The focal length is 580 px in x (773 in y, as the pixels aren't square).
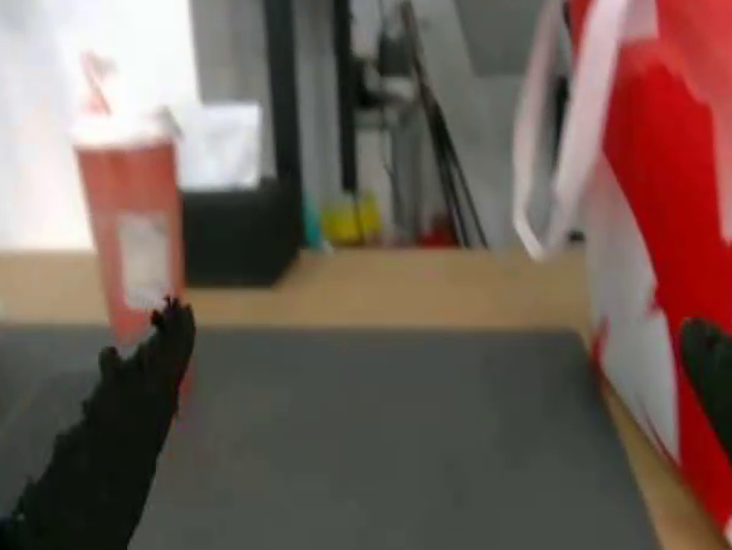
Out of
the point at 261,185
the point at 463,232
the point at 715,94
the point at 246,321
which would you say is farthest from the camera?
the point at 463,232

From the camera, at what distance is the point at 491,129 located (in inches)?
130.29

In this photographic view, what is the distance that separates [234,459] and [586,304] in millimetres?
436

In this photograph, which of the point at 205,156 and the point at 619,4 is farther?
the point at 205,156

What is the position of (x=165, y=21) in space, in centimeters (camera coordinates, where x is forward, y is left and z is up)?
(90.7, 30.3, 28.6)

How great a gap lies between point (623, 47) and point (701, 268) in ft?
0.33

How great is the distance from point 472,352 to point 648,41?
31.3 cm

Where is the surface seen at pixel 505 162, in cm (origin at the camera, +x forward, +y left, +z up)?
(331.1, -79.3, 47.4)

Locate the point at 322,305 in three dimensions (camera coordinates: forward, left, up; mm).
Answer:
(713, 53, -29)

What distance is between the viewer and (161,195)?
1.616 ft

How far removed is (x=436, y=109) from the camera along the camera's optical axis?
2.82 metres

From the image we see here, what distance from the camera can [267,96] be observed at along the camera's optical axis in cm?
116.0

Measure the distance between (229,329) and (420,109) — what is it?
2.33 meters

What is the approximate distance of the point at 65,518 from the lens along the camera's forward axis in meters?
0.08

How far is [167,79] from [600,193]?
28.86 inches

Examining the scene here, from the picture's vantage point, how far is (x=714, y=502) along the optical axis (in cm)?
31.8

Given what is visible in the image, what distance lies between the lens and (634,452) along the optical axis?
424 mm

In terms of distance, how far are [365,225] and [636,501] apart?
0.83m

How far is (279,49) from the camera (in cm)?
100.9

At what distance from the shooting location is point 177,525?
38.6 centimetres

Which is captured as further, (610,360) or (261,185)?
(261,185)

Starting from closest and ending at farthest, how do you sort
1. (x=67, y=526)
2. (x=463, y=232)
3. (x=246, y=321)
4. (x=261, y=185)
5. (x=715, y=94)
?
(x=67, y=526) < (x=715, y=94) < (x=246, y=321) < (x=261, y=185) < (x=463, y=232)

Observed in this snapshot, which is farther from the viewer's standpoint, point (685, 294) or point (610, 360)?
point (610, 360)
